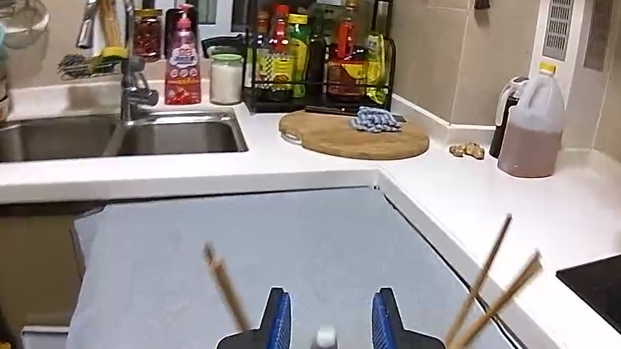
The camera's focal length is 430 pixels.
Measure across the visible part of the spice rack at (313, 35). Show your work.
Actual size ≈ 42.0 cm
Opposite edges: (244, 34), (391, 37)
Size in the image = sqrt((391 - 244)^2 + (37 - 34)^2) = 147 px
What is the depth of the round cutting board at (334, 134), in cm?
96.7
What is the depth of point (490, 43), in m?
0.917
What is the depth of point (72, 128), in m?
0.998
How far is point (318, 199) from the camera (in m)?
0.783
